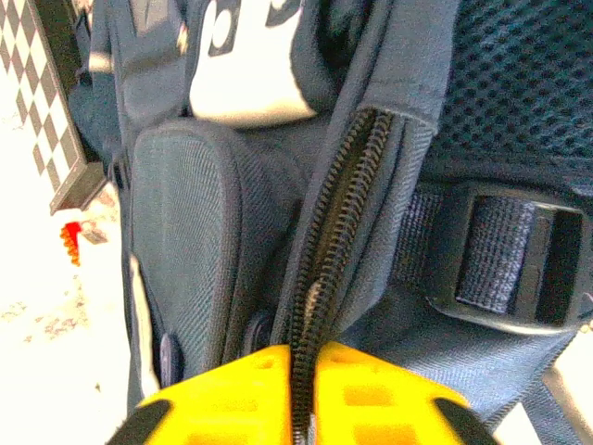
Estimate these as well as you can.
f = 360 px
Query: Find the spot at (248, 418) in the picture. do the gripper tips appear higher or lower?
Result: Higher.
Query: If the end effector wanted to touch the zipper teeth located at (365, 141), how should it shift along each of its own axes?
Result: Right by 0.015 meters, then up by 0.053 meters, then forward by 0.016 meters.
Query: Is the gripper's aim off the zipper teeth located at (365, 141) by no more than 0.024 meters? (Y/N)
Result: N.
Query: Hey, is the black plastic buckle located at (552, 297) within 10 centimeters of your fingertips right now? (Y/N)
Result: Y.
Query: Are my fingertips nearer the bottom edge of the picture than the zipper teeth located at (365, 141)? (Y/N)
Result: Y.
